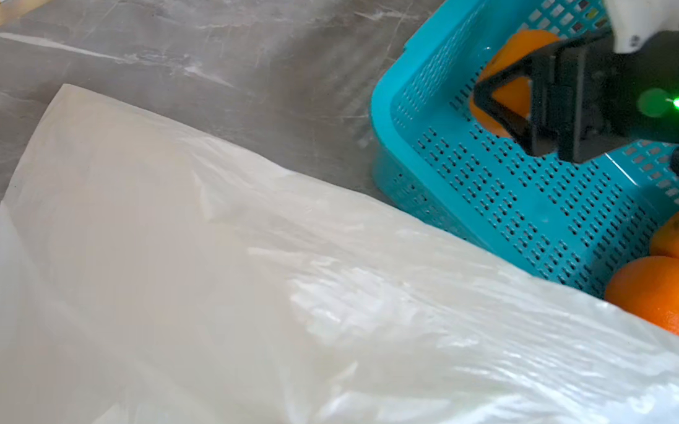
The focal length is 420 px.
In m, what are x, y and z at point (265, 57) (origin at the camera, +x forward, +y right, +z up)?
(0.381, -0.070, 0.131)

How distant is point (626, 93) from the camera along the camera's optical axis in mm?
273

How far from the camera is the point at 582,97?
10.87 inches

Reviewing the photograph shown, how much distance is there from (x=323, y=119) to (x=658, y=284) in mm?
294

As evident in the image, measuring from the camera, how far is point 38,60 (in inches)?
12.43

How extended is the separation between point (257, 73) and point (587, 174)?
0.328 m

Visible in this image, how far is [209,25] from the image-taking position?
37.3 cm

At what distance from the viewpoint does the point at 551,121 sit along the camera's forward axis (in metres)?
0.297

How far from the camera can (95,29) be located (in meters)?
0.339

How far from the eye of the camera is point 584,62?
27.0 cm

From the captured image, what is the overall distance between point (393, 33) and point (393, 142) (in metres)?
0.202

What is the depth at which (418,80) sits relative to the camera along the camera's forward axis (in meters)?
0.314

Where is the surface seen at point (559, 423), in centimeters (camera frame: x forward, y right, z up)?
(11.9, 5.7, -5.3)

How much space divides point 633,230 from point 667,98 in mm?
230

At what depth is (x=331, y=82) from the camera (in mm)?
394

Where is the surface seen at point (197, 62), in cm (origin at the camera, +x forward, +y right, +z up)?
(35.9, -12.7, 12.4)

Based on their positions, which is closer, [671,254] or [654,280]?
[654,280]

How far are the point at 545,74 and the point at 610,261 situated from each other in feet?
0.723

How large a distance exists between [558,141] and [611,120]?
2.8 centimetres
